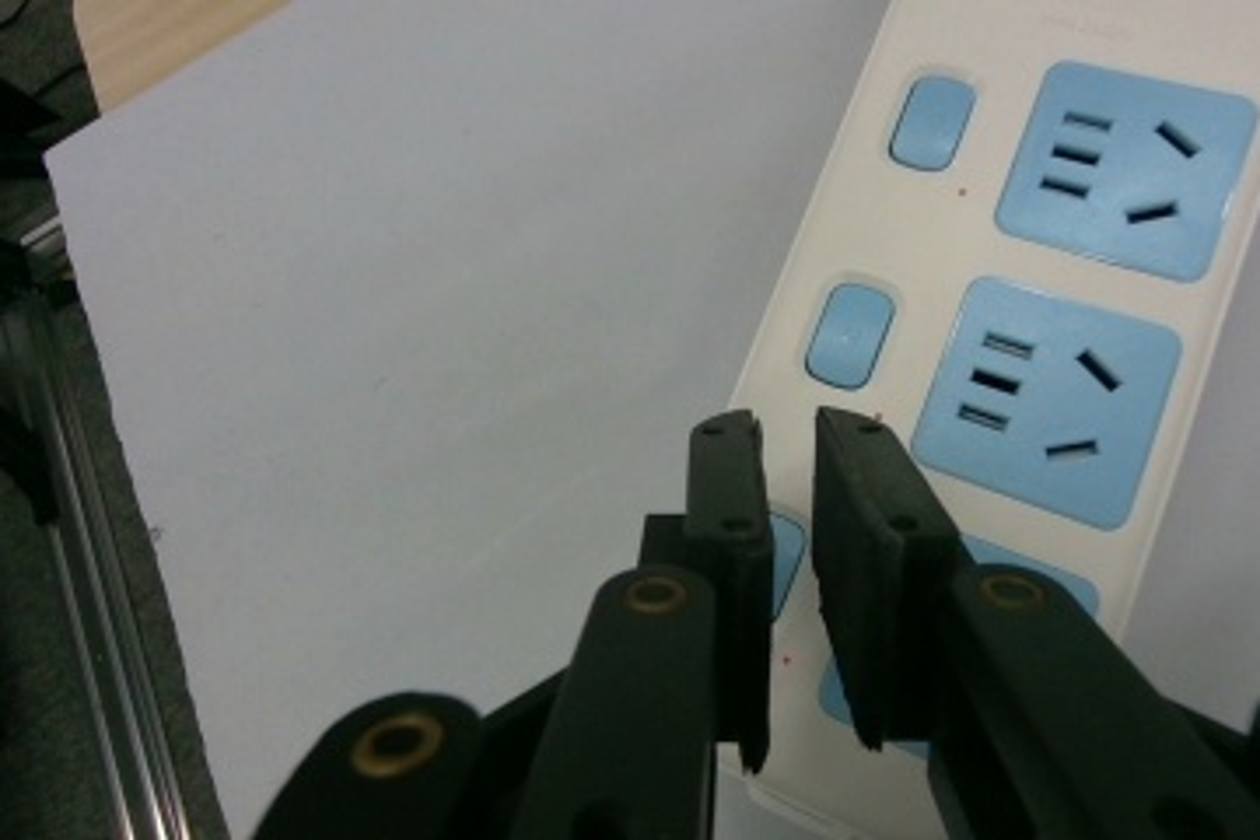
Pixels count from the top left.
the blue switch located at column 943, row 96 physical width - 1.1 cm
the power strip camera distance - 12.6 cm
